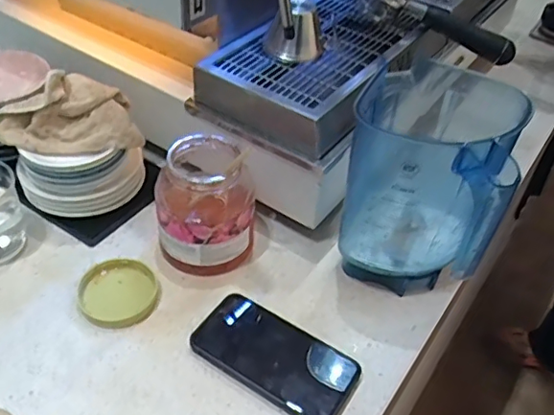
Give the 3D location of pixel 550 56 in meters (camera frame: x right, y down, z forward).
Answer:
(0.486, -0.269, 1.001)

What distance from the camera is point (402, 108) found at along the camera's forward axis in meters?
0.621

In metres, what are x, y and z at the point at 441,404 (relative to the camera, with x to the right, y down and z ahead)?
(0.375, 0.451, 1.301)

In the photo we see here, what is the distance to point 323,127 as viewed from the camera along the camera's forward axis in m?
0.676

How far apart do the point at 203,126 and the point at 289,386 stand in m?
0.306

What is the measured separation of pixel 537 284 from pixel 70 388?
5.120 ft

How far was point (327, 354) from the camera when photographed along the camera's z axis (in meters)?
0.562

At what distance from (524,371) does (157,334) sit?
3.811ft

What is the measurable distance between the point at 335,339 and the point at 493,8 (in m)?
0.737

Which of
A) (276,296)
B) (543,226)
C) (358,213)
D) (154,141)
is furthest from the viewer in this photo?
(543,226)

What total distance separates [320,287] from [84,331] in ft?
0.825

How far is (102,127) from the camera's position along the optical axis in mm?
621

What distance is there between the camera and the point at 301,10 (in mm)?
638

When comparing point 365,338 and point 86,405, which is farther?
point 365,338

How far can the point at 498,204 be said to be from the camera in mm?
470

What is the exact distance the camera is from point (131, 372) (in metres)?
0.545

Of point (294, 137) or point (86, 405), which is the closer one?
point (86, 405)

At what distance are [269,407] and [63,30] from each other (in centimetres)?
53.9

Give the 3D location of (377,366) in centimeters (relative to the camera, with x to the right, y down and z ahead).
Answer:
(9.9, 15.8, 56.5)

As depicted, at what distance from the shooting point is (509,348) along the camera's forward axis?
143.7 centimetres

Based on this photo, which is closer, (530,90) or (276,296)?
(276,296)

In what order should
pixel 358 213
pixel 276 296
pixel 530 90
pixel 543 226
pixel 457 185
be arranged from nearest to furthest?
pixel 457 185 < pixel 358 213 < pixel 276 296 < pixel 530 90 < pixel 543 226

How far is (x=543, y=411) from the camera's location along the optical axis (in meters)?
1.358
